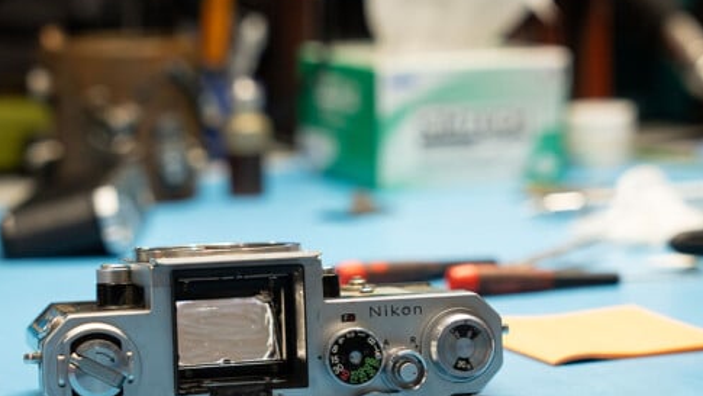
What's the overall length of the tissue box at <432, 112>? In inches, please. Roughly is fine. Number only.
5

What distance separates the disassembled nikon camera from the camera? In inches, please. Roughly is fine. Number only.
24

What's the z-distance of the red-handled screwdriver at <521, 279> from the camera? In inches, please. Roughly is fine. Number only.
29

